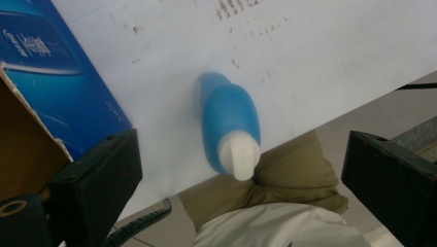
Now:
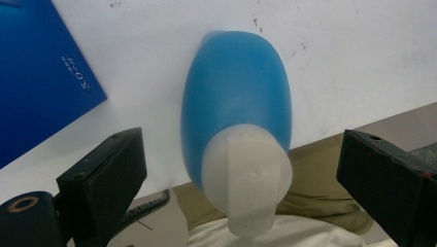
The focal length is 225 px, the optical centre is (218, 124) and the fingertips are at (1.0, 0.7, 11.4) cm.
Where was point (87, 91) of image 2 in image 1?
[121, 123]
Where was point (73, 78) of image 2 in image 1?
[113, 115]
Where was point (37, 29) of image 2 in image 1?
[91, 85]
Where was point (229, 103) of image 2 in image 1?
[227, 118]
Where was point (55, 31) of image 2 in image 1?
[98, 84]
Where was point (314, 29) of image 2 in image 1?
[275, 62]
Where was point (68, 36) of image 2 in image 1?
[104, 86]
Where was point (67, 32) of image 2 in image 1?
[103, 83]
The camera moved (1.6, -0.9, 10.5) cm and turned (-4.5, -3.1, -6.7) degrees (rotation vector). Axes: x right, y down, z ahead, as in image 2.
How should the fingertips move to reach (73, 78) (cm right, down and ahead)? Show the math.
In image 1: (113, 115)
Lens distortion: small
With the camera's turn undone = (113, 115) rotated by (4.5, 3.1, 6.7) degrees = (129, 86)
Parallax in x = 129 - 73 = 56 px
Pixels from centre = 129 - 218 = -89 px
Depth = (focal length * move right - pixels from centre * move ahead) / parallax = (225 * 1.6 - (-89) * 10.5) / 56 = (360 - (-934.5)) / 56 = 1294.5 / 56 = 23.1 cm
Right of the camera ≈ -15.1 cm
Down from the camera ≈ -4.7 cm
Offset = (right, down, depth) - fingertips = (-15.1, -4.7, 23.1) - (1.0, 0.7, 11.4) = (-16.1, -5.4, 11.7) cm
Between the fingers? no
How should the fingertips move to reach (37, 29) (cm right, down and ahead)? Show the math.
In image 1: (91, 85)
Lens distortion: small
With the camera's turn undone = (91, 85) rotated by (4.5, 3.1, 6.7) degrees = (111, 54)
Parallax in x = 111 - 37 = 74 px
Pixels from centre = 111 - 218 = -107 px
Depth = (focal length * move right - pixels from centre * move ahead) / parallax = (225 * 1.6 - (-107) * 10.5) / 74 = (360 - (-1123.5)) / 74 = 1483.5 / 74 = 20.0 cm
Right of the camera ≈ -16.3 cm
Down from the camera ≈ -8.5 cm
Offset = (right, down, depth) - fingertips = (-16.3, -8.5, 20.0) - (1.0, 0.7, 11.4) = (-17.3, -9.2, 8.6) cm
Between the fingers? no
